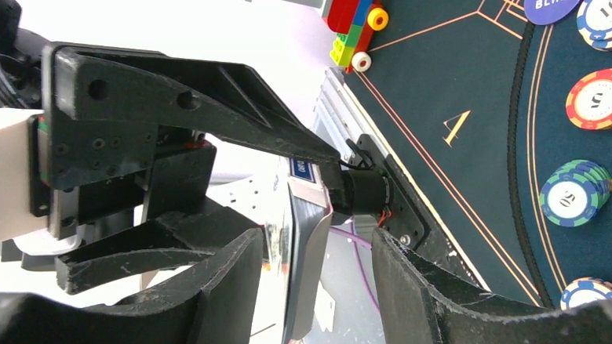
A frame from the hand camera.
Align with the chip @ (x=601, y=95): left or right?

Right

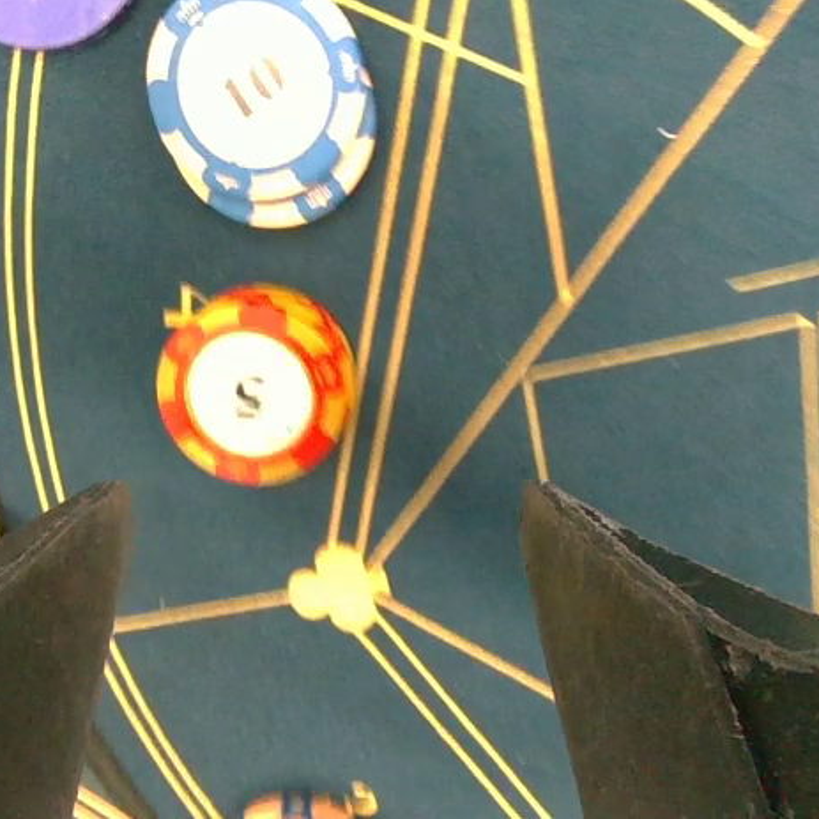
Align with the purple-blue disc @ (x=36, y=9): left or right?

Left

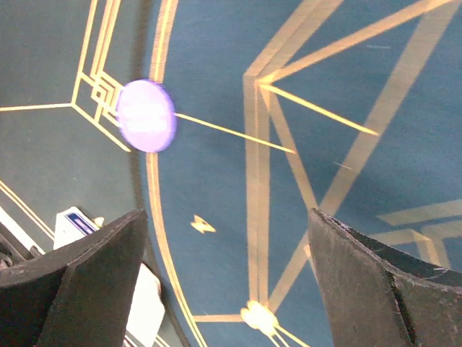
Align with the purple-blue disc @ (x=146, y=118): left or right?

Left

